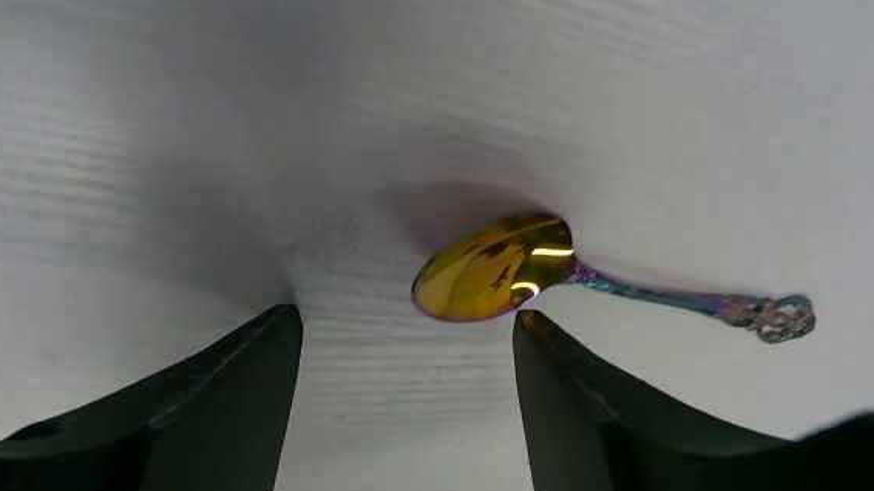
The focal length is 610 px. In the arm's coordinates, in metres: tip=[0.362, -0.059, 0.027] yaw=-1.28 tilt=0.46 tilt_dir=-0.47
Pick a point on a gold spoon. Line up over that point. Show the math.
Gold spoon: pixel (494, 269)
Spot straight below the gripper: (399, 304)
Offset right in the image ≈ 0.021 m
Offset up in the image ≈ 0.012 m
Image right, in the arm's axes = (cos(yaw), sin(yaw)) = (cos(-1.28), sin(-1.28)) = (0.287, -0.958)
Image up, in the arm's axes = (-sin(yaw), cos(yaw)) = (0.958, 0.287)
Move = offset right · image right + offset up · image up = 0.021 · (0.287, -0.958) + 0.012 · (0.958, 0.287) = (0.018, -0.017) m
Target = tip + move = (0.362, -0.059) + (0.018, -0.017) = (0.380, -0.076) m
Distance to move = √(0.018² + (-0.017)²) = 0.025 m
Lined up before the move (within 0.02 m)? 0.025 ≥ 0.02, so no
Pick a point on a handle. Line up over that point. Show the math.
Handle: pixel (786, 318)
Spot straight below the gripper: (399, 304)
Offset right in the image ≈ 0.137 m
Offset up in the image ≈ -0.037 m
Image right, in the arm's axes = (cos(yaw), sin(yaw)) = (cos(-1.28), sin(-1.28)) = (0.287, -0.958)
Image up, in the arm's axes = (-sin(yaw), cos(yaw)) = (0.958, 0.287)
Move = offset right · image right + offset up · image up = 0.137 · (0.287, -0.958) + (-0.037) · (0.958, 0.287) = (0.004, -0.142) m
Target = tip + move = (0.362, -0.059) + (0.004, -0.142) = (0.366, -0.201) m
Distance to move = √(0.004² + (-0.142)²) = 0.142 m
Lined up before the move (within 0.02 m)? 0.142 ≥ 0.02, so no
